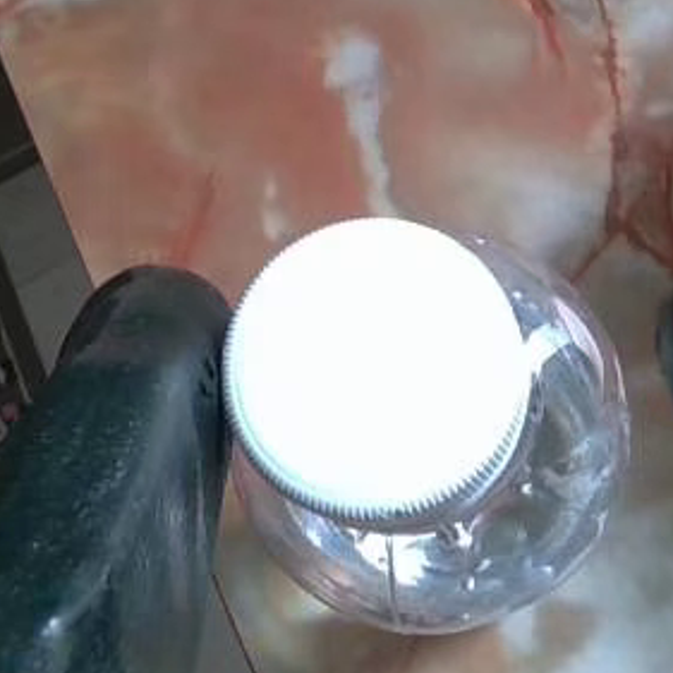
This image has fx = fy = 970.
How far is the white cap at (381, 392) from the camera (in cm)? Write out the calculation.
Real size ≈ 2.8 cm
Edge pixels: (327, 227), (423, 516)
Size in pixels = √((423 − 327)² + (516 − 227)²) = 305 px
Depth = focal length × real size / size in pixels = 970 × 2.8 / 305 = 8.9 cm
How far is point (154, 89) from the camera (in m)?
0.264
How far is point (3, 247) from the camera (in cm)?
103.4
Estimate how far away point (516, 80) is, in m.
0.243
